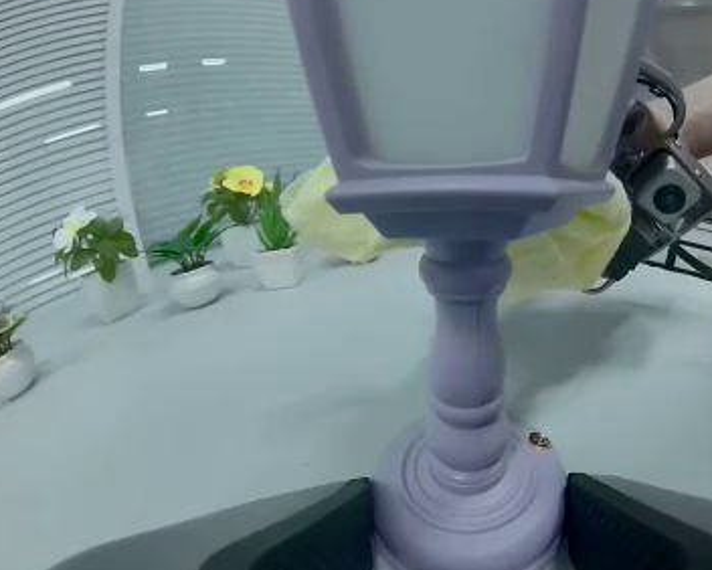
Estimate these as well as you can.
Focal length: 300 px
Question: Find the distance between point (x=255, y=203) and the pale purple lantern-style lamp at (x=456, y=112). Report lengths in cm.
Answer: 48.8

Question: When you look at this photo, can you tell me which of the two, point (x=255, y=203) or the pale purple lantern-style lamp at (x=456, y=112), is positioned farther away from the camera that took it?
Answer: point (x=255, y=203)

Question: What's the camera depth reading for point (x=472, y=482)? Report lengths in cm.
Answer: 6.7

Question: What's the camera's distance to point (x=589, y=502)? Report lengths in cm.
Answer: 5.1

Question: does the camera sit more than 2 centimetres from point (x=518, y=65)
Answer: yes

